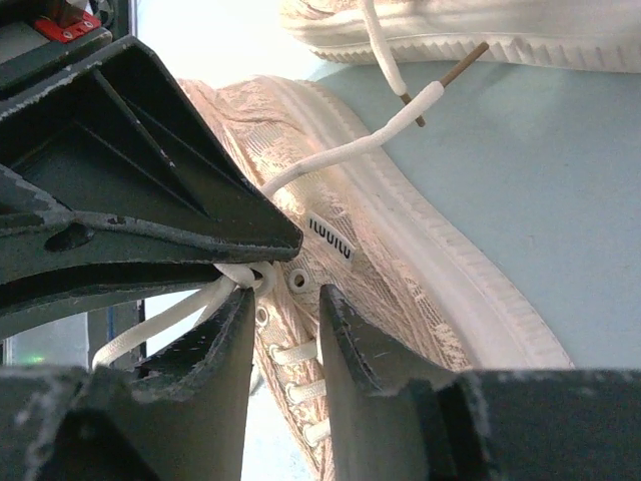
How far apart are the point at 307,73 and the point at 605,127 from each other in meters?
0.15

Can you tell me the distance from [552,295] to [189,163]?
0.422 ft

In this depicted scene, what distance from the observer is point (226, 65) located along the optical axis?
293 millimetres

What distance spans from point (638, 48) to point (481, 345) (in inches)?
3.93

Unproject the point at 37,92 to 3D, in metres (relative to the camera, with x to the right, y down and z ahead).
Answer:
(-0.059, -0.031, 0.085)

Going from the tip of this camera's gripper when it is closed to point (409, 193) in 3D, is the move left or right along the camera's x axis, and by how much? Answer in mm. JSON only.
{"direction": "right", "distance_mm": 50}

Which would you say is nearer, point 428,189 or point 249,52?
point 428,189

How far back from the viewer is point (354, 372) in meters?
0.08

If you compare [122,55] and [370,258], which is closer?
[122,55]

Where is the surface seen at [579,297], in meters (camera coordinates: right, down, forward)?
(0.085, 0.019, 0.149)

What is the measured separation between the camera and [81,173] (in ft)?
0.33

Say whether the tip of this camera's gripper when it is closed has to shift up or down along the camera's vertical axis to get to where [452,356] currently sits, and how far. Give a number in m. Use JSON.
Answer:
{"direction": "down", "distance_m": 0.022}

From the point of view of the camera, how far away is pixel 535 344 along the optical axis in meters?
0.15

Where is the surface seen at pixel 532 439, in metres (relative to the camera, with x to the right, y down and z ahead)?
(0.015, 0.014, 0.032)

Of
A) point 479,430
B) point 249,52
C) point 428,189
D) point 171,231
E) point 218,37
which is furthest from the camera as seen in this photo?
point 218,37

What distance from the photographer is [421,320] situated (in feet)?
0.53

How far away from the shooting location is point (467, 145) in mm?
177

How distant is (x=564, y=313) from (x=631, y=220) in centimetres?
3.5

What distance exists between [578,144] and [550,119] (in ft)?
0.04

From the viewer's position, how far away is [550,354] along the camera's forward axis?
150 mm

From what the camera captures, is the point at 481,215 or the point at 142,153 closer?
the point at 142,153

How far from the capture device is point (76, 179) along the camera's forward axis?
0.322 ft

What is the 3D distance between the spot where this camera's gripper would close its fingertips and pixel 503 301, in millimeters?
79

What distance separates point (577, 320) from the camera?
14.9 cm

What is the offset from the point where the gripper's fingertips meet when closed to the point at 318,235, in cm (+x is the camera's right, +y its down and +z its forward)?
(1.2, -2.0, 2.6)

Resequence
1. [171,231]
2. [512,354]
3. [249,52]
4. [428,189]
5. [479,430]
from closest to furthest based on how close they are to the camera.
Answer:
[479,430]
[171,231]
[512,354]
[428,189]
[249,52]

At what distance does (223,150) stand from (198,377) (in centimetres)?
8.2
